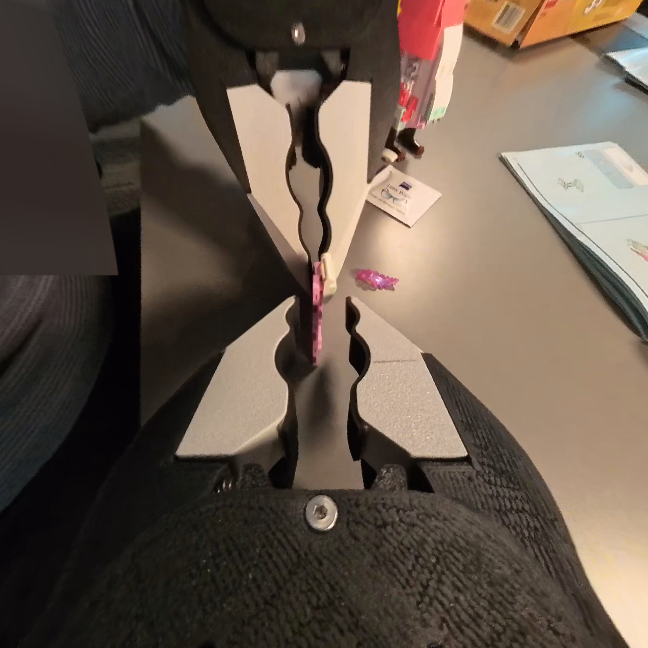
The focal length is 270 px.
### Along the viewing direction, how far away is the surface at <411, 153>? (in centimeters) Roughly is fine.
about 26 cm

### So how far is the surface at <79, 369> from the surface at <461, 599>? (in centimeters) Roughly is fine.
about 27 cm

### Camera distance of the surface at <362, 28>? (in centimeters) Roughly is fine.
about 11 cm

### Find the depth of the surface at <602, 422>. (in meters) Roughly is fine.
about 0.15 m

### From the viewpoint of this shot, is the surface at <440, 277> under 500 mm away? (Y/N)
Y

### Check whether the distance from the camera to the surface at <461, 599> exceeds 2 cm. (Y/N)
Y

